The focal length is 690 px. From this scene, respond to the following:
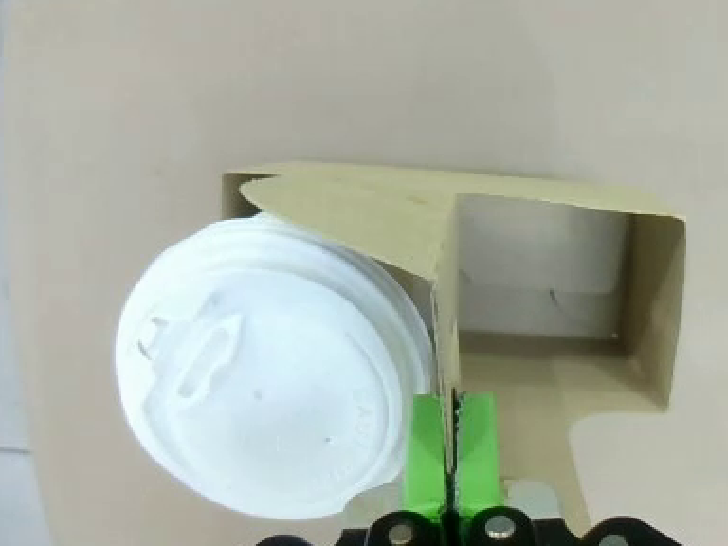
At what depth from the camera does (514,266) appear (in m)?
0.419

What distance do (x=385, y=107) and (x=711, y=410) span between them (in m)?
0.294

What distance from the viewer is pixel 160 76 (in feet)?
1.413

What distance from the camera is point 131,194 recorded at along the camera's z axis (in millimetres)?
441

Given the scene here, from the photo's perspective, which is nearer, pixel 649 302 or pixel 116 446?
pixel 649 302

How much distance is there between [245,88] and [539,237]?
209 mm

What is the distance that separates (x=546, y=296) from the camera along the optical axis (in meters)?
0.419

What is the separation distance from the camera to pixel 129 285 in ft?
1.468

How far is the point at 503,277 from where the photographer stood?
1.380 feet

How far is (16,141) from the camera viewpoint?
44.8cm

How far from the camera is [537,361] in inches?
16.03

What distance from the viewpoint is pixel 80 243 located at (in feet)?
1.475

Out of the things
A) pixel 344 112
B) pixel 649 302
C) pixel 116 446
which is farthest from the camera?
pixel 116 446

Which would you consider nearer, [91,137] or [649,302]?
[649,302]

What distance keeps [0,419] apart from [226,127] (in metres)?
1.361

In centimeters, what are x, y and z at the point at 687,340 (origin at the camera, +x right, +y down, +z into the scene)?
(20.9, 4.5, 41.1)

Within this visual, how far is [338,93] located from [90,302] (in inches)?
8.69

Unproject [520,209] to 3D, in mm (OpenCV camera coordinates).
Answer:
(96, -39, 415)

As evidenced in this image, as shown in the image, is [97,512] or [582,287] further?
[97,512]

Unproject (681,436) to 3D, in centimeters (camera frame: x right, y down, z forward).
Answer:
(21.1, 11.2, 41.8)

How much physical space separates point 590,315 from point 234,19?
0.977ft

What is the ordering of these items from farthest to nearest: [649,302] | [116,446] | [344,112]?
[116,446] → [344,112] → [649,302]

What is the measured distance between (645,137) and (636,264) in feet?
0.266
